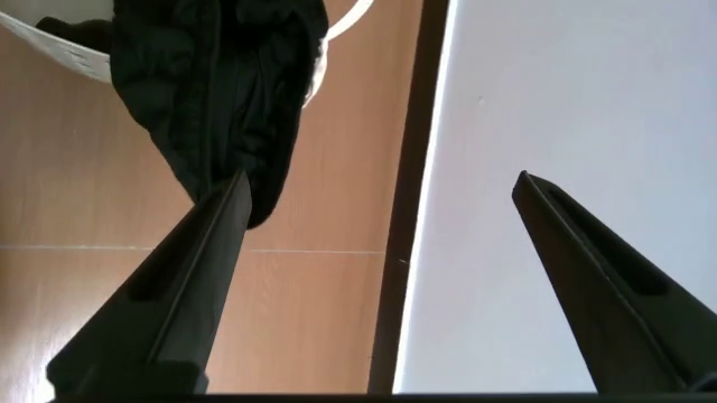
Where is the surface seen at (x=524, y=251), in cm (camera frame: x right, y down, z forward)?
(29.5, 9.3, 62.4)

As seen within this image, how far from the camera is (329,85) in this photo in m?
0.808

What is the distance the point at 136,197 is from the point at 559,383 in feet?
2.549

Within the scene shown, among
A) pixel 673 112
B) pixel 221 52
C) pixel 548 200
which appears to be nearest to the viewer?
pixel 548 200

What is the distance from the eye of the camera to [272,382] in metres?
0.838

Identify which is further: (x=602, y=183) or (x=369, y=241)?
(x=369, y=241)

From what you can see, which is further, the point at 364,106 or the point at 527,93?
the point at 364,106

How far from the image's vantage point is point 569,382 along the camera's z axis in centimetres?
55.1

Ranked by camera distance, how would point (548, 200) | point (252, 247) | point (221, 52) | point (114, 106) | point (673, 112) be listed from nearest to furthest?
1. point (548, 200)
2. point (221, 52)
3. point (673, 112)
4. point (114, 106)
5. point (252, 247)

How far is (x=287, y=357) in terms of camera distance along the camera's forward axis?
856 millimetres

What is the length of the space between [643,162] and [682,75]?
11.3 cm

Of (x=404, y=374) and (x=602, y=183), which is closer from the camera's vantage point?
(x=602, y=183)

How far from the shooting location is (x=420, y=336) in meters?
0.846

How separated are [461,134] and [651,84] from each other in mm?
337

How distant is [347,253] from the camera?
2.968 ft

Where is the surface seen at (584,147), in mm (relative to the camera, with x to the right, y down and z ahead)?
(351, -77, 548)

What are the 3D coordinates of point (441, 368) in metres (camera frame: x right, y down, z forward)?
(0.193, 0.374, 0.787)

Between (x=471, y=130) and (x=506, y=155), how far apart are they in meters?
0.105

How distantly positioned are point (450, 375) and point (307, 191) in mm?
503

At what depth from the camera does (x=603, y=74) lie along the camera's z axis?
52.9cm

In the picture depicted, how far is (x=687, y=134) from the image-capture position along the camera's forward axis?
44.4 cm

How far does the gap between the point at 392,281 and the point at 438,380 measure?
0.253 m

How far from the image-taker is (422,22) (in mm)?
898
